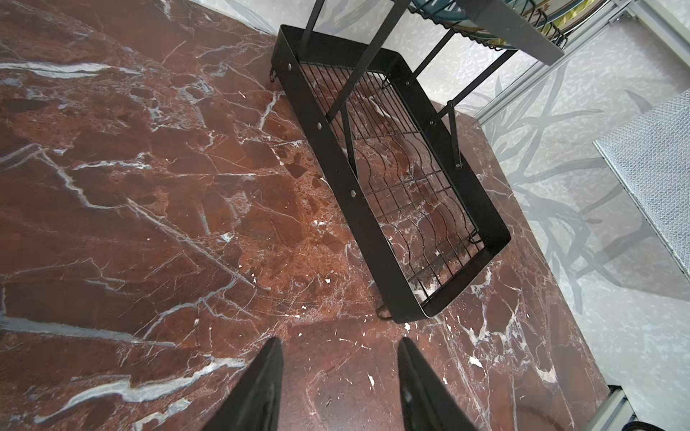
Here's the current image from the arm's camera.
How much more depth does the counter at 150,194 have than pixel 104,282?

The counter at 150,194 is farther by 4.1 cm.

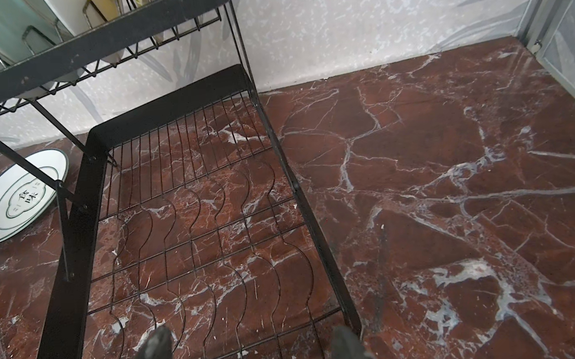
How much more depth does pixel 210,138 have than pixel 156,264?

Pixel 210,138 is farther by 11.9 cm.

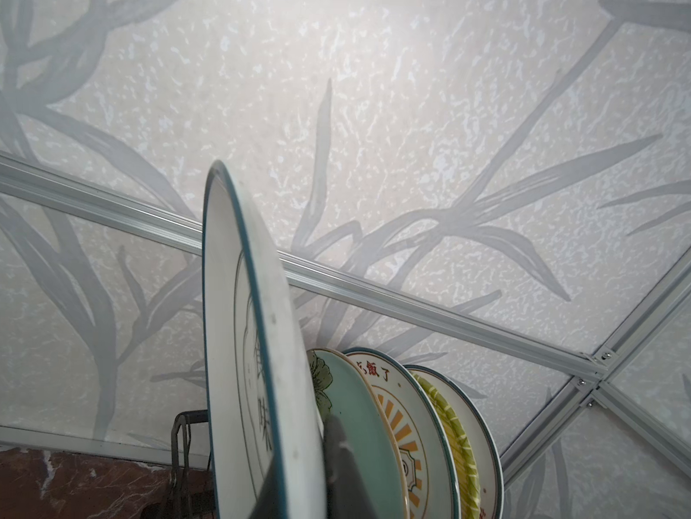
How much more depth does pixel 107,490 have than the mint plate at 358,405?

Pixel 107,490 is farther by 14.8 cm.

